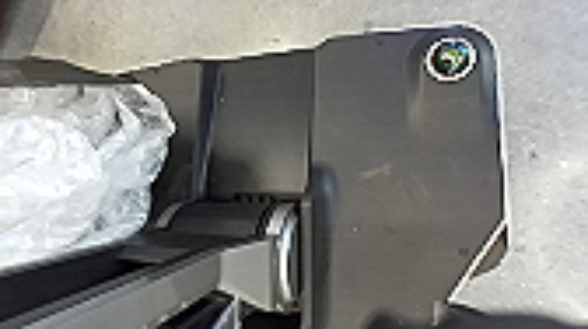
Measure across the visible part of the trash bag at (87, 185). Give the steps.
Real size: about 15.2 cm
Edge pixels: (87, 89), (87, 246)
Size in the image = 246 - 89 = 157 px
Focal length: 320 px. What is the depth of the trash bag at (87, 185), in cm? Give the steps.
Depth = focal length * real size / size in the image = 320 * 15.2 / 157 = 31.0 cm
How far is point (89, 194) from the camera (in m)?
0.280
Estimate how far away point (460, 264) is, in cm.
35.1
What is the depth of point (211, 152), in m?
0.498
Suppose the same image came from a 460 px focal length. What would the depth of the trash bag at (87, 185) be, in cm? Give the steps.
Depth = focal length * real size / size in the image = 460 * 15.2 / 157 = 44.5 cm
